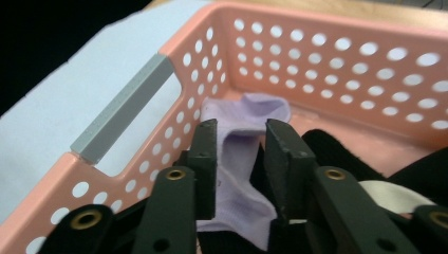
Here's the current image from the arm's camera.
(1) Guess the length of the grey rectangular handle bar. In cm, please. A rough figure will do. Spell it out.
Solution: eight centimetres
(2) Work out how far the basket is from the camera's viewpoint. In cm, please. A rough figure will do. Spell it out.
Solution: sixteen centimetres
